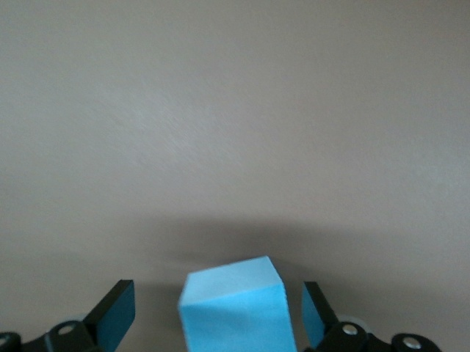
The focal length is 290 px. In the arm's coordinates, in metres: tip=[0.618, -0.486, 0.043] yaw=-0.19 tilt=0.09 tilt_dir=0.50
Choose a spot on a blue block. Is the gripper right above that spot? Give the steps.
Blue block: at (235, 312)
Where the gripper would land: (219, 286)
Error right in the image ≈ 0.008 m
Error up in the image ≈ -0.006 m
Image right, in the arm's axes = (cos(yaw), sin(yaw)) = (cos(-0.19), sin(-0.19)) = (0.982, -0.189)
Image up, in the arm's axes = (-sin(yaw), cos(yaw)) = (0.189, 0.982)
Move = error right · image right + error up · image up = 0.008 · (0.982, -0.189) + (-0.006) · (0.189, 0.982) = (0.007, -0.007) m
Target = tip + move = (0.618, -0.486) + (0.007, -0.007) = (0.625, -0.493) m
Length of the move = √(0.007² + (-0.007)²) = 0.010 m
Lined up (within 0.02 m)? 0.010 < 0.02, so yes
